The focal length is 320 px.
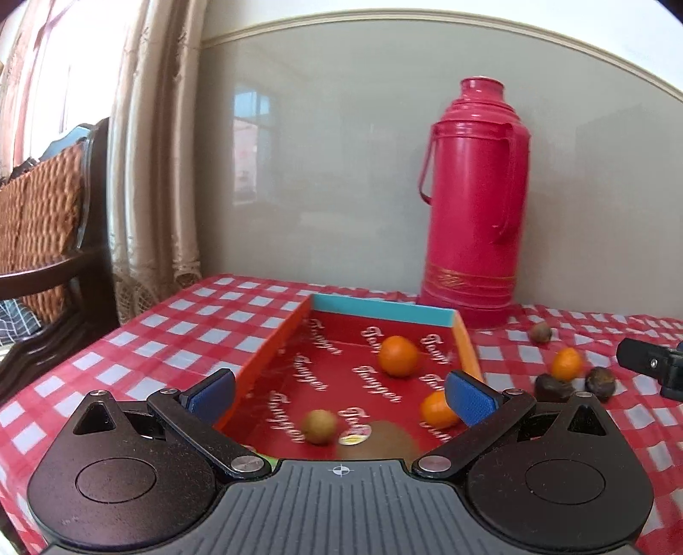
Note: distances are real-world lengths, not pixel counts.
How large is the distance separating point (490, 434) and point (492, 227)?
1.187 ft

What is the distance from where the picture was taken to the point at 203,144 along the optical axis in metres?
0.59

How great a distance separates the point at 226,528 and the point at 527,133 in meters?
0.42

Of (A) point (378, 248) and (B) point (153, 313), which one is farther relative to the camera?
(A) point (378, 248)

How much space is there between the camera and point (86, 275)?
0.55 metres

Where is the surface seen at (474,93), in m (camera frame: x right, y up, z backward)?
(0.188, 0.284, -0.356)

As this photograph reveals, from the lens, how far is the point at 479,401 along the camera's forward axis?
106 millimetres

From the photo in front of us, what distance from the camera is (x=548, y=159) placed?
0.45 metres

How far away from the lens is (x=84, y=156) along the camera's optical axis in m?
0.52

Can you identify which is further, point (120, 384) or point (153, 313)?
point (153, 313)

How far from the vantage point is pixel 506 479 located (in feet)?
0.17

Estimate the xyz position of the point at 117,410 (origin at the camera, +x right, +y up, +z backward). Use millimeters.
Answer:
(-64, -33, -71)

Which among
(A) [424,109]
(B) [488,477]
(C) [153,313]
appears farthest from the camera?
(A) [424,109]

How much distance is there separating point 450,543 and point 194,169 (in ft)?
2.26

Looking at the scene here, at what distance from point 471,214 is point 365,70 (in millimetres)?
346

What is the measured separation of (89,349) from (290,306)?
0.982 ft

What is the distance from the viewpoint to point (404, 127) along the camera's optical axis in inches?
19.71

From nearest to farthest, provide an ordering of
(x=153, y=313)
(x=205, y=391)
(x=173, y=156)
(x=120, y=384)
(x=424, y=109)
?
(x=205, y=391) < (x=120, y=384) < (x=153, y=313) < (x=424, y=109) < (x=173, y=156)

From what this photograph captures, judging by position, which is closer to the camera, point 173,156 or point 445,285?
point 445,285

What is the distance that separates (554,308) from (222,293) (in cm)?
62.0

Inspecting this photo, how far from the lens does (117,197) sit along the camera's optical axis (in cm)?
49.8

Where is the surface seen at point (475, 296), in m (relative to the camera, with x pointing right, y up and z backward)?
(0.183, -0.002, -0.408)

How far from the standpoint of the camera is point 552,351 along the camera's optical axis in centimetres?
35.1
